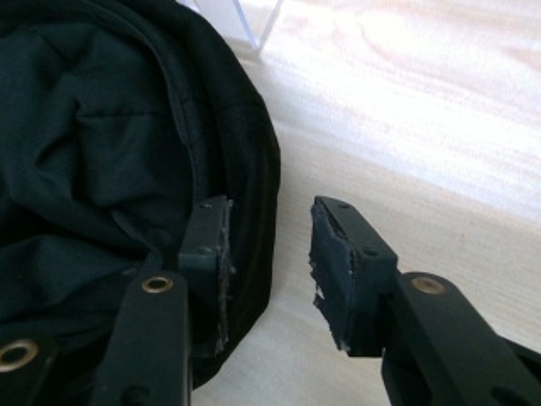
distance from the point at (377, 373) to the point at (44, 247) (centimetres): 15.5
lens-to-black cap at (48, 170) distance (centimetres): 13.7
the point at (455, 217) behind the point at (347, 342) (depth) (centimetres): 8.7
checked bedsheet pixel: Checked bedsheet not visible.
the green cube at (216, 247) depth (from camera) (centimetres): Not visible.
